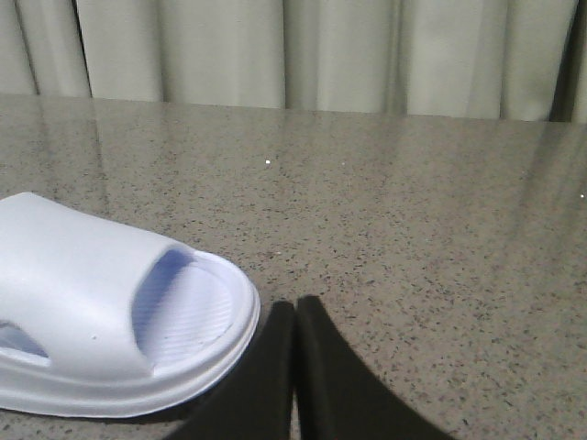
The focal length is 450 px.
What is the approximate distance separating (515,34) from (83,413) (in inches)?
24.11

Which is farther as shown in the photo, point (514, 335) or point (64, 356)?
point (514, 335)

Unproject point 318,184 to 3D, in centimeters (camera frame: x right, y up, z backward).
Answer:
(1.9, 2.2, -38.8)

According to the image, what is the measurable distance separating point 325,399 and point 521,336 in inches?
7.62

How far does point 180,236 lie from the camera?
0.30 m

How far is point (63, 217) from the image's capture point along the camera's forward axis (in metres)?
0.21

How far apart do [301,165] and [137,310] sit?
26.1 centimetres

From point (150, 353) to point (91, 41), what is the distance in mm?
546

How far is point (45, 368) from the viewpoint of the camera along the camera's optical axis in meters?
0.17

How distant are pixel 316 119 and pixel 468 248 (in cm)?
31.5

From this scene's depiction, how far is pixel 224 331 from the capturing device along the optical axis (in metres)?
0.19

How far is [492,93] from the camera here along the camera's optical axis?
0.60m

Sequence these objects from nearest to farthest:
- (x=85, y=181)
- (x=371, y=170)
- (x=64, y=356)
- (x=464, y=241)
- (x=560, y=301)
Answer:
(x=64, y=356), (x=560, y=301), (x=464, y=241), (x=85, y=181), (x=371, y=170)

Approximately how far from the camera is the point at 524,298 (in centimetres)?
25.7

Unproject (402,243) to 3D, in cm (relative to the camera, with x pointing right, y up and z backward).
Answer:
(7.1, -2.2, -30.5)

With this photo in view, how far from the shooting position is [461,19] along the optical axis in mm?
567

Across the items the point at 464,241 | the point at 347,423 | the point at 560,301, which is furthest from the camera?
the point at 464,241

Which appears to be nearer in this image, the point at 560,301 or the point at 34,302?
the point at 34,302

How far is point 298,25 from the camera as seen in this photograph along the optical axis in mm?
585

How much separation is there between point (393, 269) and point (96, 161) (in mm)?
289

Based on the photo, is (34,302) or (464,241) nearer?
(34,302)

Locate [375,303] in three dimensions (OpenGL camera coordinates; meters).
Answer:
(0.043, -0.051, -0.246)

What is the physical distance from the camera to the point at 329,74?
60.8 centimetres
